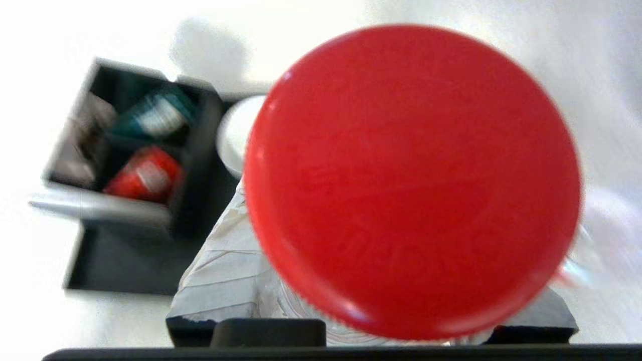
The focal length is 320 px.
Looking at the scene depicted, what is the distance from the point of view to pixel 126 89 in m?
0.335

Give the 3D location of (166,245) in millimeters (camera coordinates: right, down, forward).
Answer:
(-165, 66, 337)

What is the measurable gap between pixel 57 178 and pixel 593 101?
0.553m

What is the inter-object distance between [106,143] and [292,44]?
240mm

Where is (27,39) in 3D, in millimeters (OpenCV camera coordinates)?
(-404, -196, 434)

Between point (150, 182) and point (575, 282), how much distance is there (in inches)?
16.34

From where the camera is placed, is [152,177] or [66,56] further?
[66,56]

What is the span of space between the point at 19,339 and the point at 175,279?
0.160 meters

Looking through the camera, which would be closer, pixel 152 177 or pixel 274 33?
pixel 152 177

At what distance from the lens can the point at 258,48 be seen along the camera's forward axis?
0.409 m

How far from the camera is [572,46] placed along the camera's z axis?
1.217 feet

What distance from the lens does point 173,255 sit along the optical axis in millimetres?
333

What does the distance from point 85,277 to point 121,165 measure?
122mm

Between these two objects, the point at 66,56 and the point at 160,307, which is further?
the point at 66,56

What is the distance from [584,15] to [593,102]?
118 millimetres

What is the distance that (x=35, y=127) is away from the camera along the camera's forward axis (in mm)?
389

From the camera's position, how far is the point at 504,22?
389 mm

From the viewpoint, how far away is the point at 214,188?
36.3 centimetres

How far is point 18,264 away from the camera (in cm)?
33.7

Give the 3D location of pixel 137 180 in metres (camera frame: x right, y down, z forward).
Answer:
(-0.183, -0.003, 0.314)

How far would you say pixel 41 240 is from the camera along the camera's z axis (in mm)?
344
